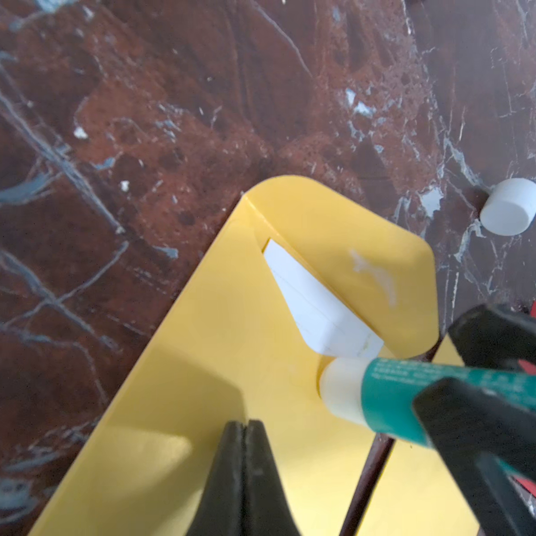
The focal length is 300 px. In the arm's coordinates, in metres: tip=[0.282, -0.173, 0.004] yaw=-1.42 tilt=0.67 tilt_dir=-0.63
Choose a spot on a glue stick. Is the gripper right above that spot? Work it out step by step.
Glue stick: pixel (396, 399)
Where the gripper would land: (236, 429)
Offset right in the picture ≈ 0.037 m
Offset up in the picture ≈ 0.014 m
Picture right, in the arm's axes = (cos(yaw), sin(yaw)) = (cos(-1.42), sin(-1.42)) = (0.150, -0.989)
Picture up, in the arm's axes = (-sin(yaw), cos(yaw)) = (0.989, 0.150)
Move = offset right · picture right + offset up · picture up = 0.037 · (0.150, -0.989) + 0.014 · (0.989, 0.150) = (0.019, -0.034) m
New position = tip + move = (0.282, -0.173) + (0.019, -0.034) = (0.301, -0.207) m
Length of the move = √(0.019² + (-0.034)²) = 0.039 m
Lined up (within 0.02 m)? 0.039 ≥ 0.02, so no
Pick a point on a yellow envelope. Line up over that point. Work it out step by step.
Yellow envelope: pixel (211, 352)
Where the gripper would land: (236, 429)
Offset right in the picture ≈ -0.008 m
Offset up in the picture ≈ 0.026 m
Picture right, in the arm's axes = (cos(yaw), sin(yaw)) = (cos(-1.42), sin(-1.42)) = (0.150, -0.989)
Picture up, in the arm's axes = (-sin(yaw), cos(yaw)) = (0.989, 0.150)
Move = offset right · picture right + offset up · picture up = -0.008 · (0.150, -0.989) + 0.026 · (0.989, 0.150) = (0.025, 0.012) m
New position = tip + move = (0.282, -0.173) + (0.025, 0.012) = (0.307, -0.161) m
Length of the move = √(0.025² + 0.012²) = 0.028 m
Lined up before moving (within 0.02 m)? 0.028 ≥ 0.02, so no
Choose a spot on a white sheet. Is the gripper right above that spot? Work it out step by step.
White sheet: pixel (308, 301)
Where the gripper would land: (236, 429)
Offset right in the picture ≈ 0.031 m
Offset up in the picture ≈ 0.038 m
Picture right, in the arm's axes = (cos(yaw), sin(yaw)) = (cos(-1.42), sin(-1.42)) = (0.150, -0.989)
Picture up, in the arm's axes = (-sin(yaw), cos(yaw)) = (0.989, 0.150)
Move = offset right · picture right + offset up · picture up = 0.031 · (0.150, -0.989) + 0.038 · (0.989, 0.150) = (0.042, -0.025) m
New position = tip + move = (0.282, -0.173) + (0.042, -0.025) = (0.324, -0.198) m
Length of the move = √(0.042² + (-0.025)²) = 0.049 m
Lined up (within 0.02 m)? 0.049 ≥ 0.02, so no
